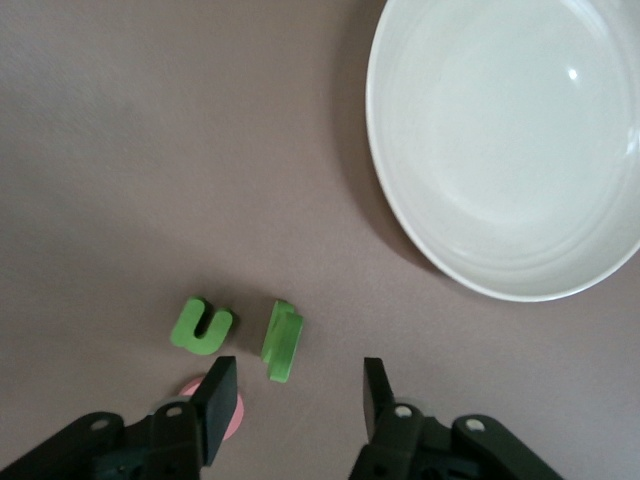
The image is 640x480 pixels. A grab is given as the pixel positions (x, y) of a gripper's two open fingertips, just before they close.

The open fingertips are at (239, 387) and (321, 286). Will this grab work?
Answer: Yes

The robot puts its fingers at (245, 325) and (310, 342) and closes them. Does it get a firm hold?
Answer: Yes

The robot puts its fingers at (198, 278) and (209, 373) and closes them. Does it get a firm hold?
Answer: No

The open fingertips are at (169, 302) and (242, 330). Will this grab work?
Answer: Yes

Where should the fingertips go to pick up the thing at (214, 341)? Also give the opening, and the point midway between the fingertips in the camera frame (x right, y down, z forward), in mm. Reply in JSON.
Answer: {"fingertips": [[172, 368], [234, 283]], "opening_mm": 50, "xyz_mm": [-58, 39, 187]}

